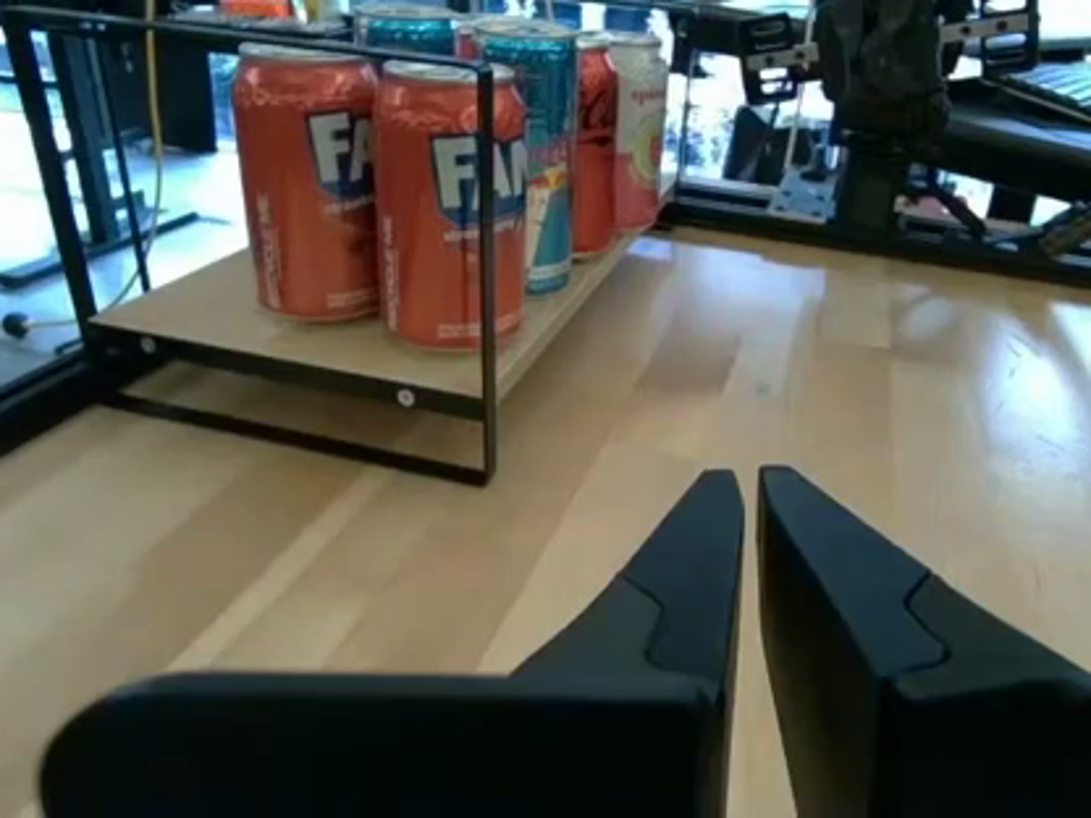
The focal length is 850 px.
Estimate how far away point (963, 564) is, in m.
0.357
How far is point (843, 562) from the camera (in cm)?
7.7
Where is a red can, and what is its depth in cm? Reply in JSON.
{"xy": [302, 95], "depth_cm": 35.4}
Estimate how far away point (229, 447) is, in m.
0.384
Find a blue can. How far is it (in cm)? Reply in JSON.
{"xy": [402, 27], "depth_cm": 41.8}
